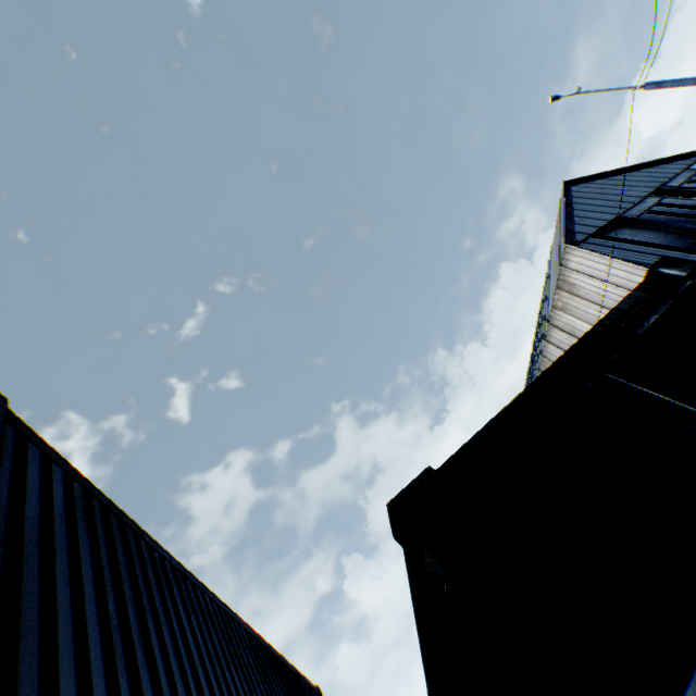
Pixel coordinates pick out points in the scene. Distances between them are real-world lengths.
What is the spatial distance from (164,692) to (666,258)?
4884 mm

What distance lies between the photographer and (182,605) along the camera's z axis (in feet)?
13.3

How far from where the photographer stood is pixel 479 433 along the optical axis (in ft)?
5.36

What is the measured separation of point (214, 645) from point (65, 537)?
2845 mm

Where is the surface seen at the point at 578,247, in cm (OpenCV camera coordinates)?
(1328, -581, 2009)

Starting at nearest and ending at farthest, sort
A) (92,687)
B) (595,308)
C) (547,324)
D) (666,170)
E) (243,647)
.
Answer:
(92,687), (243,647), (595,308), (547,324), (666,170)

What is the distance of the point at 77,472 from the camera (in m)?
3.47

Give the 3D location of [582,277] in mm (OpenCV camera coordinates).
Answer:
(13879, -4154, 20609)

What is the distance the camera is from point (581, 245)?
21000 millimetres

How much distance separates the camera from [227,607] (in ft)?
19.1

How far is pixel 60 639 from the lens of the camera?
6.65ft

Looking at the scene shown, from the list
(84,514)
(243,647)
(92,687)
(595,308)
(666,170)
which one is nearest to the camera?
(92,687)

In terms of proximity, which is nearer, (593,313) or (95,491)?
(95,491)

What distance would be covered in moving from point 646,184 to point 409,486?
36.6 meters

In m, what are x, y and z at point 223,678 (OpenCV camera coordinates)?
(-1.42, 3.76, 3.96)

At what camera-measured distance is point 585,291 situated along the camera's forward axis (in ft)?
68.1

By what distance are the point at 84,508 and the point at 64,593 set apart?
1078mm

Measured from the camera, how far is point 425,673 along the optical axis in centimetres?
317

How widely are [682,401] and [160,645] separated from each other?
4284 mm

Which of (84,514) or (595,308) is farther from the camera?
(595,308)

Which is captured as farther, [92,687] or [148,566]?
[148,566]

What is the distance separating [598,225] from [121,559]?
2857 cm

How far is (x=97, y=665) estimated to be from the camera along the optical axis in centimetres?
219
